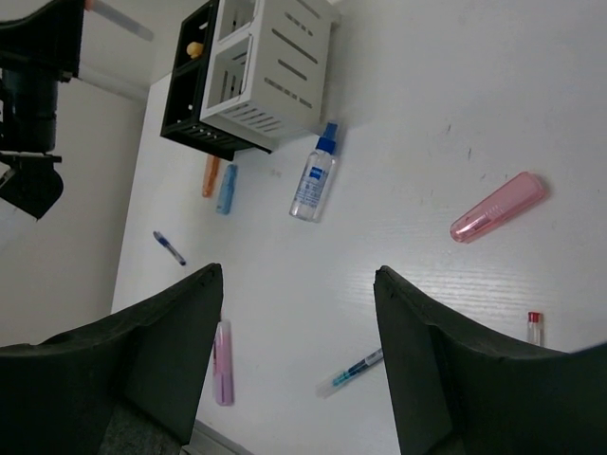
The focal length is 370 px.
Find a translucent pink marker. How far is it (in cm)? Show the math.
Location: (524, 191)
Endpoints: (451, 236), (539, 181)
Size in pixels = √((539 - 451)² + (236 - 181)²) = 104 px
Actual size ≈ 8.6 cm
Distance from the camera = focal length · actual size / size in pixels = 370 · 8.6 / 104 = 30.6 cm
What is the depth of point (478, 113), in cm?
36.1
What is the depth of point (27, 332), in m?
0.81
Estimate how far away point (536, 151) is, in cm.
32.0
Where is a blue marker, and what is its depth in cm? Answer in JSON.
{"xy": [327, 388], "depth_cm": 42.4}
